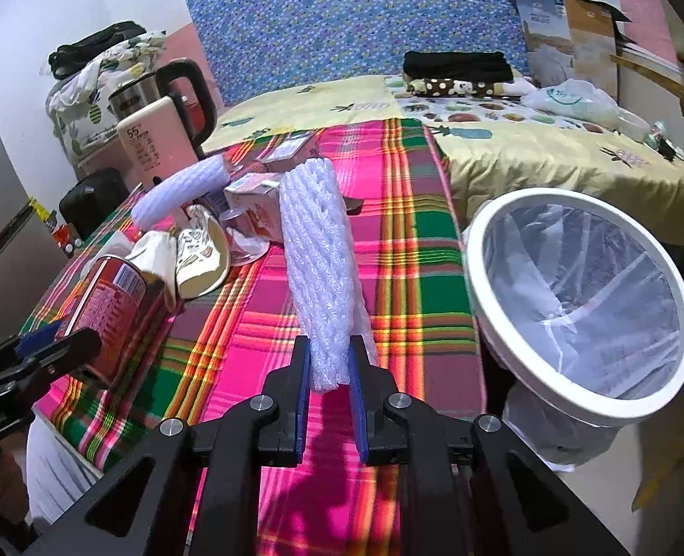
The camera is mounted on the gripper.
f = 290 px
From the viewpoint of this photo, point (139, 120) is 35.7 cm away.
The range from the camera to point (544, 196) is 24.5 cm.
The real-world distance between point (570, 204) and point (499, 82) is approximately 90.2 cm.
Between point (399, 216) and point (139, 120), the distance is 45.7 cm.
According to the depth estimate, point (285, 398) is 8.2 cm from the camera.
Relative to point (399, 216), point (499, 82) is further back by 52.6 cm.
